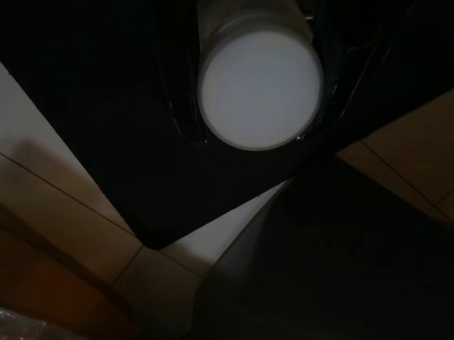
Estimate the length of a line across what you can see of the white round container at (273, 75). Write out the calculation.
Actual size: about 3.6 cm
Edge pixels: (198, 75), (323, 75)
Apparent size = 323 - 198 = 125 px
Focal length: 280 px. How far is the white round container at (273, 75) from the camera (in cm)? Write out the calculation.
Depth = focal length * actual size / apparent size = 280 * 3.6 / 125 = 8.1 cm
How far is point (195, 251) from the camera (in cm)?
81.0
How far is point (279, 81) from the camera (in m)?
0.074
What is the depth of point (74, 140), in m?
0.691
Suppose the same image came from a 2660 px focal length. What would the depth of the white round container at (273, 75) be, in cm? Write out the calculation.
Depth = focal length * actual size / apparent size = 2660 * 3.6 / 125 = 76.6 cm
